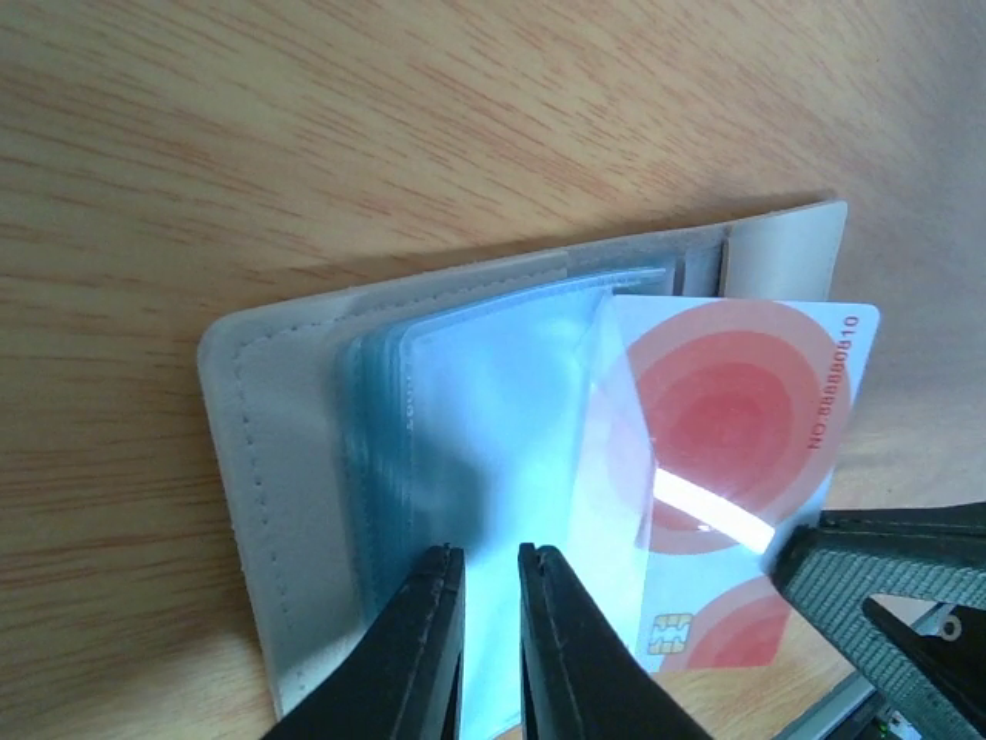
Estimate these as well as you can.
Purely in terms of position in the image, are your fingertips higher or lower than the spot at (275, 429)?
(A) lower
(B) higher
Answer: A
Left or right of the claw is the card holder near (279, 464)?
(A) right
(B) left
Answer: B
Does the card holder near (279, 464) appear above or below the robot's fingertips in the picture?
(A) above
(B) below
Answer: A
